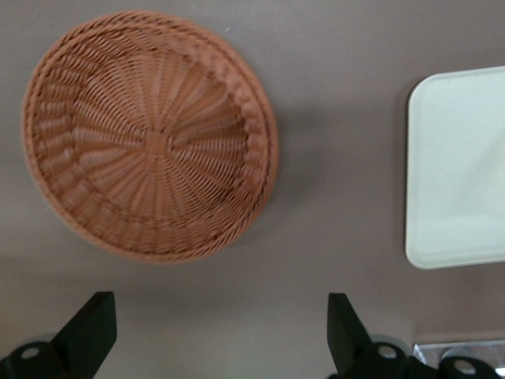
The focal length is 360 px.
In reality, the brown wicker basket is 11.3 inches wide.
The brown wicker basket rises 2.4 inches from the table.
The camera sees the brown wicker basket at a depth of 17.7 inches.
